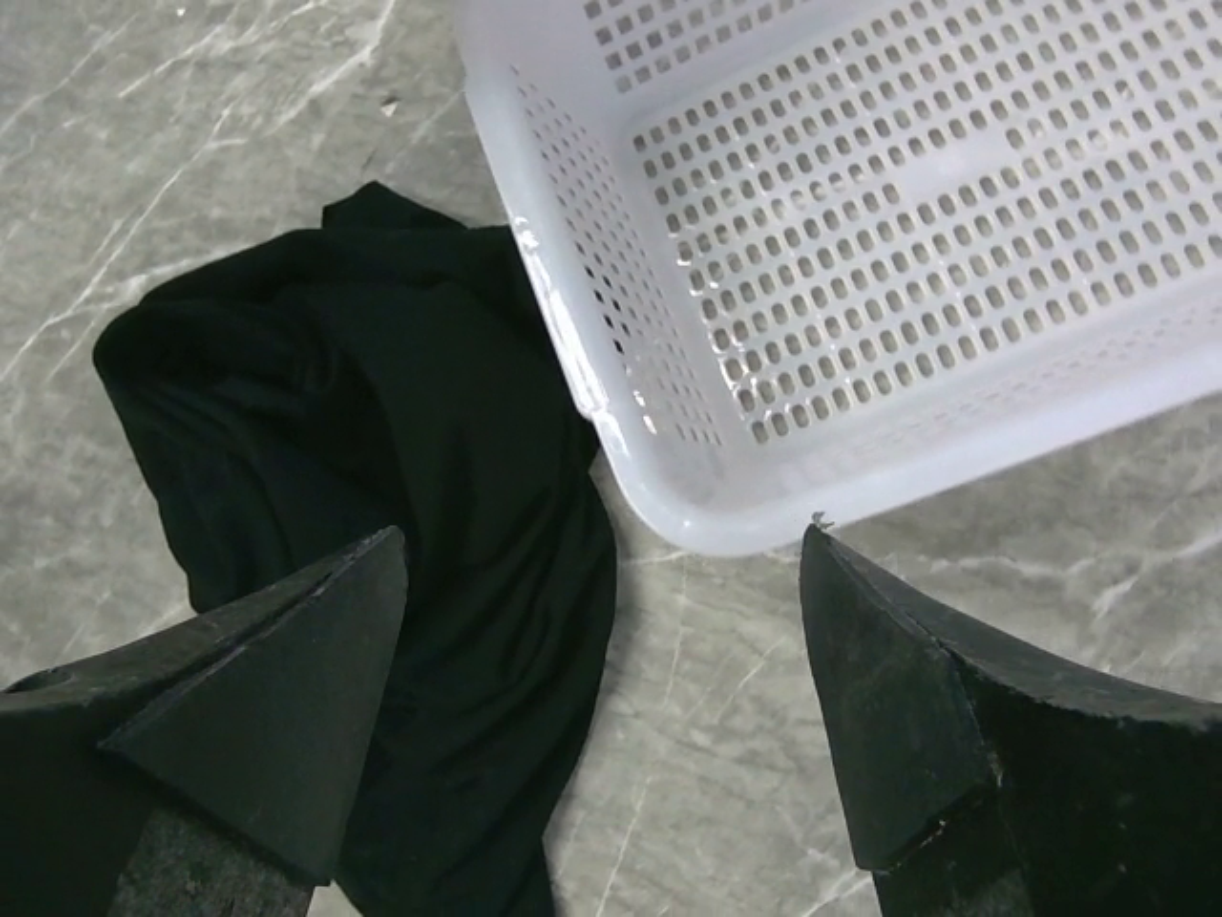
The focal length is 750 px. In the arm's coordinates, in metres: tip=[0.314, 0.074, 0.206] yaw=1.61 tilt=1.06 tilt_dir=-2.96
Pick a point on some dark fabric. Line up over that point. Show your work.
Dark fabric: pixel (346, 381)
Spot straight below the gripper: (726, 568)
Error right in the picture ≈ -0.150 m
Error up in the picture ≈ 0.077 m
Picture right, in the arm's axes = (cos(yaw), sin(yaw)) = (cos(1.61), sin(1.61)) = (-0.039, 0.999)
Picture up, in the arm's axes = (-sin(yaw), cos(yaw)) = (-0.999, -0.039)
Move = error right × picture right + error up × picture up = -0.150 × (-0.039, 0.999) + 0.077 × (-0.999, -0.039) = (-0.071, -0.153) m
Goal = tip + move = (0.314, 0.074) + (-0.071, -0.153) = (0.243, -0.079) m
Length of the move = √((-0.071)² + (-0.153)²) = 0.169 m
Lined up before the move (within 0.02 m)? 0.169 ≥ 0.02, so no
